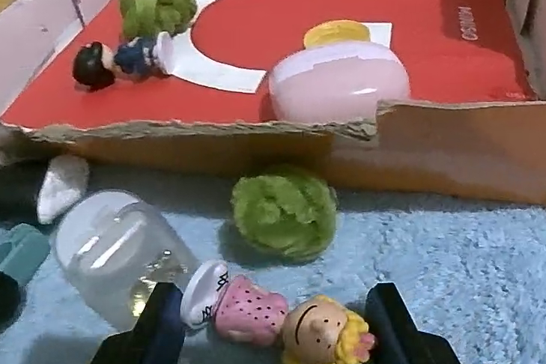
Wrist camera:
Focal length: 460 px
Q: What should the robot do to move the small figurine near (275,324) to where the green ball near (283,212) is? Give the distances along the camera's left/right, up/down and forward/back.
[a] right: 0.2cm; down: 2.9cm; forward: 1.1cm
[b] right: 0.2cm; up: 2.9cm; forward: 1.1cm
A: [b] right: 0.2cm; up: 2.9cm; forward: 1.1cm
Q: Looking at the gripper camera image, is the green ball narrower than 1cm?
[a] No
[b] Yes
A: [a] No
